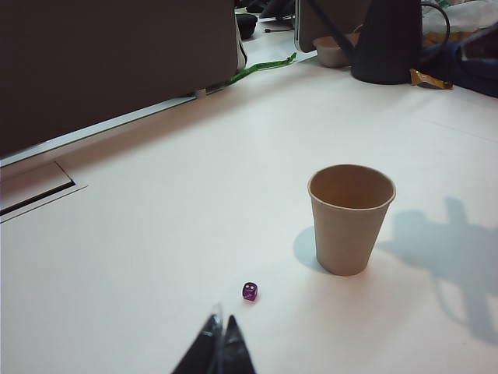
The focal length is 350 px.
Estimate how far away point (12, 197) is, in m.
0.494
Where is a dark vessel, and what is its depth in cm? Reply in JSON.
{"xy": [385, 40], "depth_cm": 73.3}
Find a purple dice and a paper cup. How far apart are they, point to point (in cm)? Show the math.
Purple dice: pixel (249, 292), depth ~ 33.2 cm
Paper cup: pixel (350, 219), depth ~ 29.7 cm
Offset in the image plane ~ 11.2 cm
Depth offset = 33.2 - 29.7 = 3.5 cm
Total distance = sqrt(offset in the image plane**2 + depth offset**2) = sqrt(11.2**2 + 3.5**2) = 11.7 cm
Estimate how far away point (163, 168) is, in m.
0.538
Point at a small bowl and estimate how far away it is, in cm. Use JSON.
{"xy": [334, 51], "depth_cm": 84.6}
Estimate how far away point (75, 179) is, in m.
0.525
